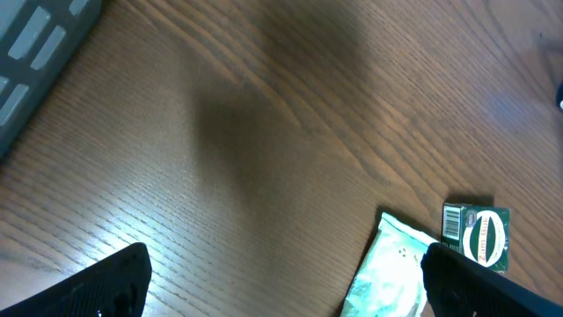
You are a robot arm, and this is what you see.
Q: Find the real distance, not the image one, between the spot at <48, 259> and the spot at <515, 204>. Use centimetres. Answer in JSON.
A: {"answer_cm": 44.0}
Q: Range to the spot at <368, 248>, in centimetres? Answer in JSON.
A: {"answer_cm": 26.5}
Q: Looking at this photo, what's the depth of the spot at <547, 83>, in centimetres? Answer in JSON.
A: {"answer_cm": 33.1}
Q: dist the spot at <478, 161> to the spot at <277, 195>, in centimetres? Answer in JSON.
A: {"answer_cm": 22.4}
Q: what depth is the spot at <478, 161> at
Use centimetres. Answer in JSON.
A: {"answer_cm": 30.3}
